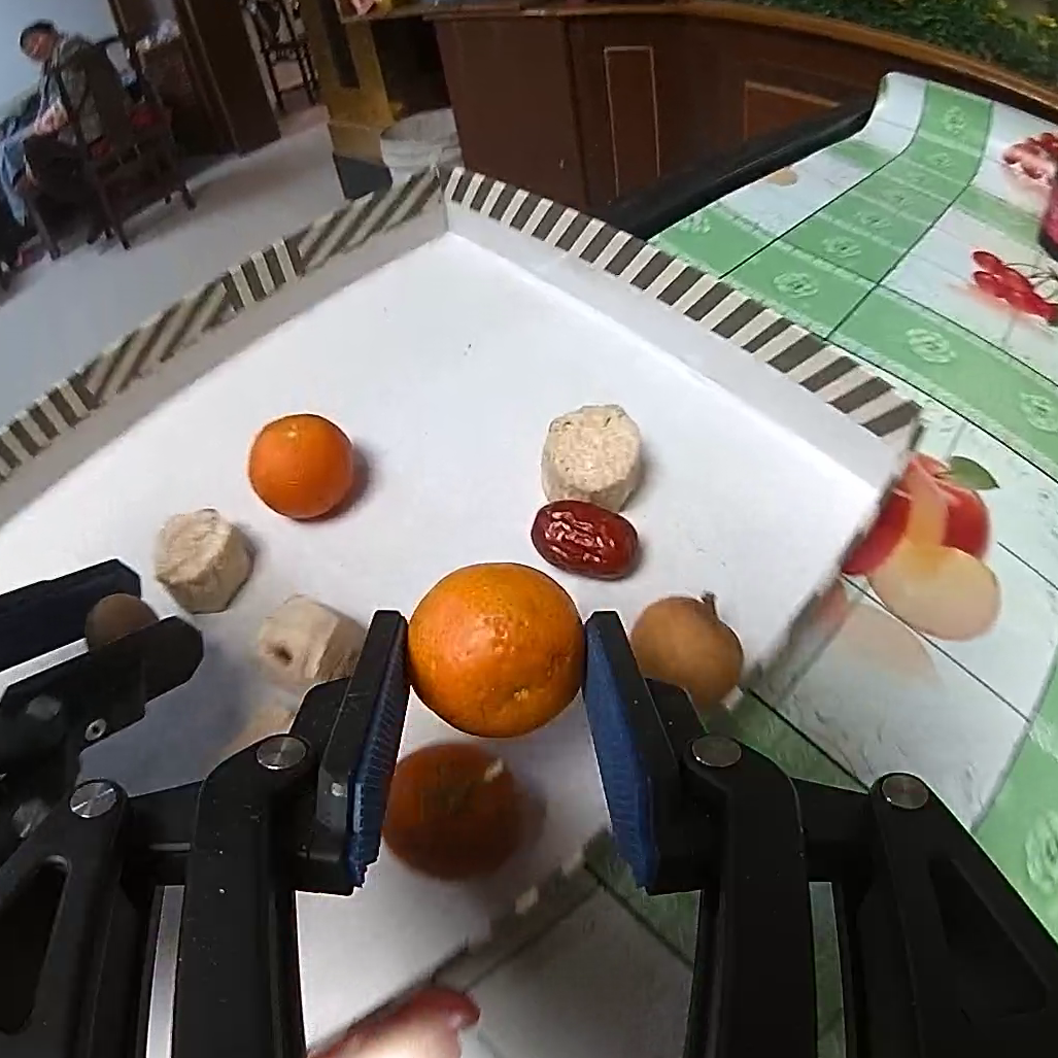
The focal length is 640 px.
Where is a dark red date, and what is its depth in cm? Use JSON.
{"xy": [579, 536], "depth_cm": 16.3}
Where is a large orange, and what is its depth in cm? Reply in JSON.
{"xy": [492, 642], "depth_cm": 10.6}
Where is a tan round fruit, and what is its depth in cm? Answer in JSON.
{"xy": [682, 642], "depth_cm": 13.2}
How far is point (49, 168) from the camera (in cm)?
210.7
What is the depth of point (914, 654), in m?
0.141
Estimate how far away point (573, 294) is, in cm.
23.9
